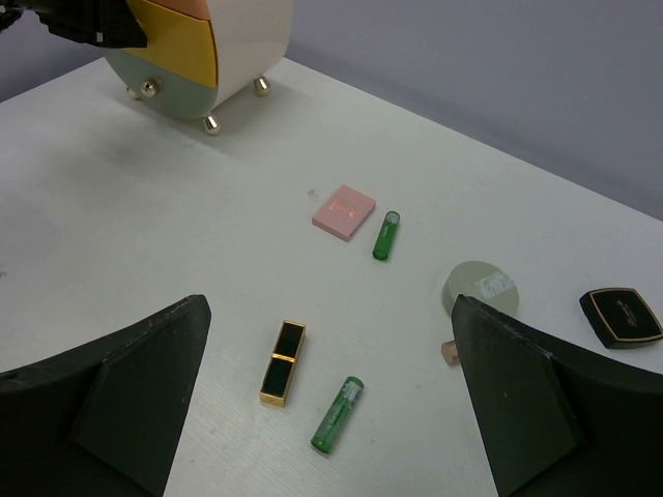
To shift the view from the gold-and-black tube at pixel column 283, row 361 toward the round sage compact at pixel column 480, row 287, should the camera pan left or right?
Right.
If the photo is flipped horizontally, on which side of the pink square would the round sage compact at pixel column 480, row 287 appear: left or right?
Left.
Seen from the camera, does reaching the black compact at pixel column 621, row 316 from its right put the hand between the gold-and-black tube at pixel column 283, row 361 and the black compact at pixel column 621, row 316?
No.
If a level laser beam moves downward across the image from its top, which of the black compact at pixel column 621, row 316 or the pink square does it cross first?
The pink square.
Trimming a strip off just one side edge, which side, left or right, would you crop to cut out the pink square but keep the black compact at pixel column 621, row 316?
Left.
